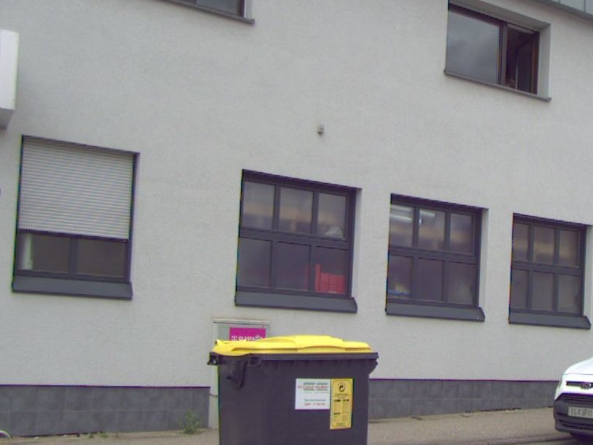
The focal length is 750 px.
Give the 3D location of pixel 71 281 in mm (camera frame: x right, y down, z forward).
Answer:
(-2747, 716, 9561)

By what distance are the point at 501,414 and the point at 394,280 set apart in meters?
2.62

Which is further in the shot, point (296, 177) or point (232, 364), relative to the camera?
point (296, 177)

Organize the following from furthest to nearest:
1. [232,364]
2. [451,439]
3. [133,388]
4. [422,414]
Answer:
[422,414], [133,388], [451,439], [232,364]

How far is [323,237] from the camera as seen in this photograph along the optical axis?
11258 mm

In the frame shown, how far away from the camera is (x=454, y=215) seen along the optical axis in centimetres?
1284

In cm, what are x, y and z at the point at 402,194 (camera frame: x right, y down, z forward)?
(169, -41, 1186)

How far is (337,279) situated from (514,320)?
3302 millimetres

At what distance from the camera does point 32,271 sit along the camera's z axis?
371 inches

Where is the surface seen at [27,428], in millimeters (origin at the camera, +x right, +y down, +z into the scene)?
(-3219, 2394, 9229)

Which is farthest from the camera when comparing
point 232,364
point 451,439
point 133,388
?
point 133,388

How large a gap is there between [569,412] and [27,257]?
6831 millimetres

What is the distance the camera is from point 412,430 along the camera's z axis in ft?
30.5

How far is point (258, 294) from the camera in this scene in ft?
34.4

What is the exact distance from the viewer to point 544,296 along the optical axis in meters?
12.8

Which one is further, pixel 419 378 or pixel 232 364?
pixel 419 378

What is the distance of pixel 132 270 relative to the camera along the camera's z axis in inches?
387

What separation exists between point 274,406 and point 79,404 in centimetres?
415

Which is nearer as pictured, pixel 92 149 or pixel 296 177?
pixel 92 149

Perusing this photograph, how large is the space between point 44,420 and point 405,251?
5739 millimetres

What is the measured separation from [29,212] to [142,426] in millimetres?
2887

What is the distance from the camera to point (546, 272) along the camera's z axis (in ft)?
42.6

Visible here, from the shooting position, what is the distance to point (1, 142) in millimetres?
9354
